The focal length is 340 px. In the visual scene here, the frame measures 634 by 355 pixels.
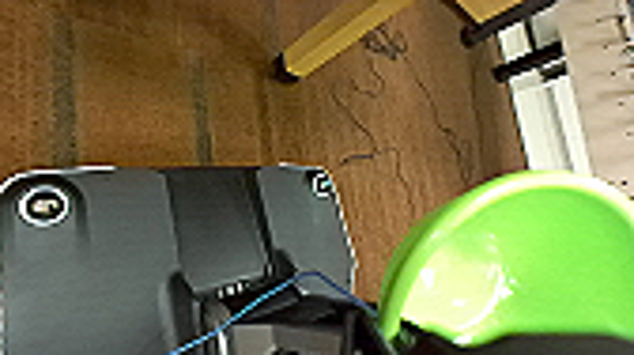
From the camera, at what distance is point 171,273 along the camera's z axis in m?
0.55

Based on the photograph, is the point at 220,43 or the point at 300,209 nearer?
the point at 300,209

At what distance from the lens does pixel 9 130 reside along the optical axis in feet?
2.25

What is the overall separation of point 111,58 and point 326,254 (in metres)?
0.71

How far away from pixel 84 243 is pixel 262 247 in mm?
311

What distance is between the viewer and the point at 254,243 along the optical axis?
69.8 centimetres

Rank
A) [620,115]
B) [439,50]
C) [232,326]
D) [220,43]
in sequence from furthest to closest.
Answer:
[439,50], [620,115], [220,43], [232,326]

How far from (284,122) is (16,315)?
0.86 metres

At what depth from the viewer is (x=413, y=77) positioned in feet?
6.09

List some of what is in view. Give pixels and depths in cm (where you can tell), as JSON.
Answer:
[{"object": "green bowl", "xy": [515, 258]}, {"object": "yellow leg", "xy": [333, 39], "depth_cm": 101.8}]

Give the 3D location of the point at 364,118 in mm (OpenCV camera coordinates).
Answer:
(203, -253, 1475)

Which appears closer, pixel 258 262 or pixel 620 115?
pixel 258 262

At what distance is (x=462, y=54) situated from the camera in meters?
2.41

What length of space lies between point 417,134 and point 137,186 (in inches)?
57.27

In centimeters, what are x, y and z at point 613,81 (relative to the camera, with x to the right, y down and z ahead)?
(140.9, -45.9, 162.6)

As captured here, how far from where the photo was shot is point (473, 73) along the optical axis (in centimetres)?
246.9

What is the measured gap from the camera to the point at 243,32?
3.733ft

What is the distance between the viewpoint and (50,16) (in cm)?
77.6
